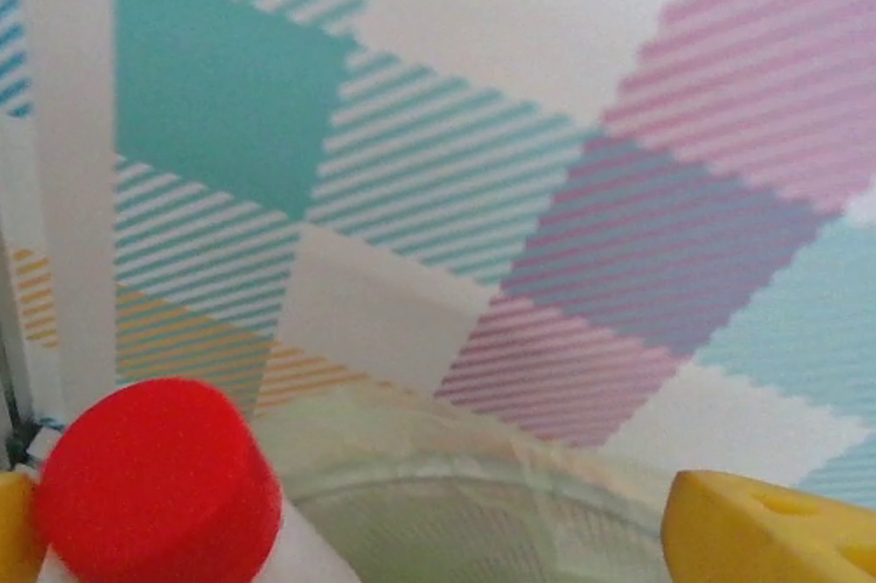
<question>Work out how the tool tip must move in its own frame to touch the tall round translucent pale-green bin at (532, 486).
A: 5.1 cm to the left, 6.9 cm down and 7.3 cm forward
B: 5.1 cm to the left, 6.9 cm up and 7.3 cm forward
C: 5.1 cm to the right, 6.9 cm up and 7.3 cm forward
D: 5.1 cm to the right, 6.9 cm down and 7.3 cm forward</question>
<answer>D</answer>
